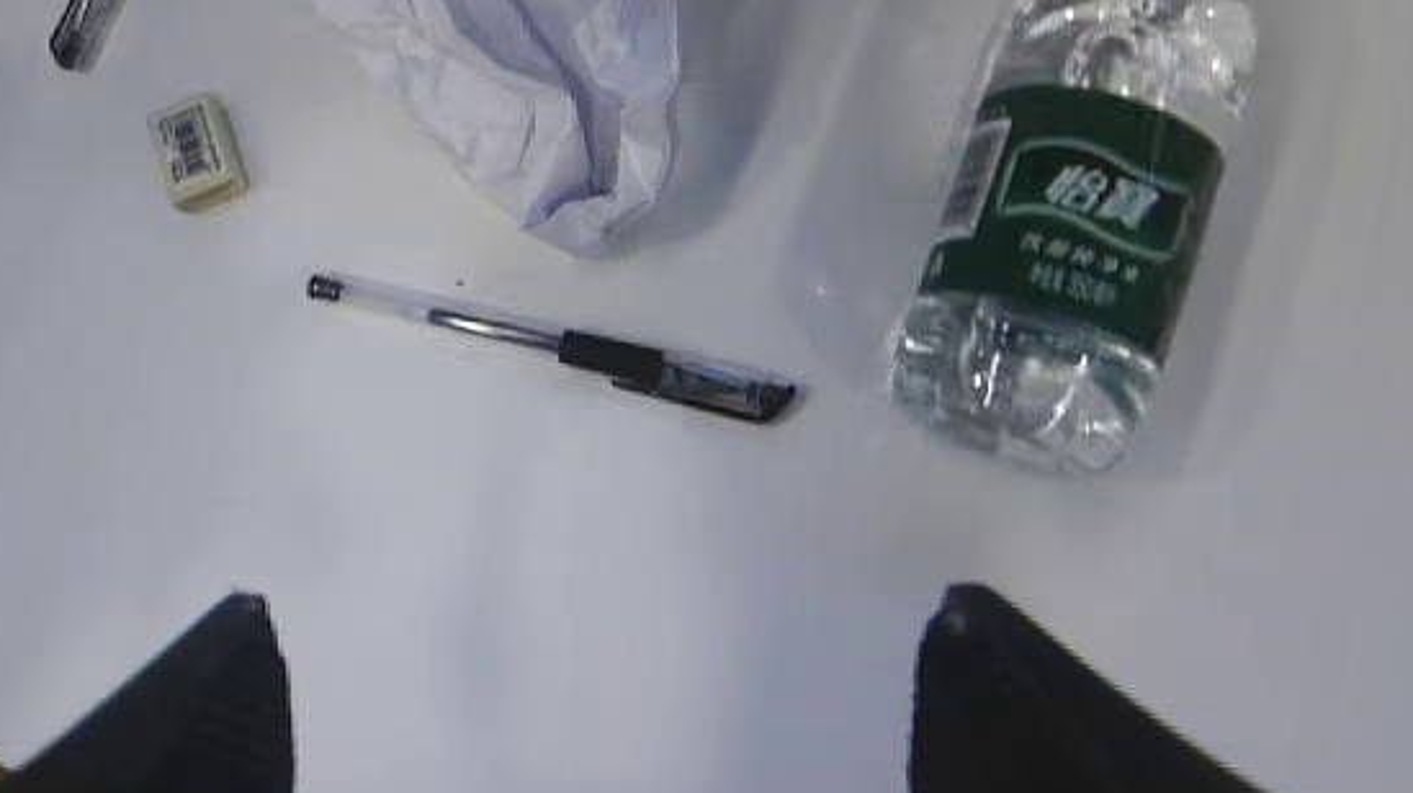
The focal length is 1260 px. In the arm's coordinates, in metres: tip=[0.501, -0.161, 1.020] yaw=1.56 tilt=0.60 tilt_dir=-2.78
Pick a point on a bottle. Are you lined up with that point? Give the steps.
Bottle: at (1089, 204)
Where the gripper would land, going straight down: (782, 553)
Gap right in the image ≈ 0.075 m
Gap up in the image ≈ 0.081 m
Image right, in the arm's axes = (cos(yaw), sin(yaw)) = (cos(1.56), sin(1.56)) = (0.011, 1.000)
Image up, in the arm's axes = (-sin(yaw), cos(yaw)) = (-1.000, 0.011)
Move = gap right * image right + gap up * image up = 0.075 * (0.011, 1.000) + 0.081 * (-1.000, 0.011) = (-0.080, 0.076) m
Target = tip + move = (0.501, -0.161) + (-0.080, 0.076) = (0.421, -0.085) m
Length of the move = sqrt((-0.080)^2 + 0.076^2) = 0.110 m
Lined up (within 0.02 m)? 0.110 >= 0.02, so no
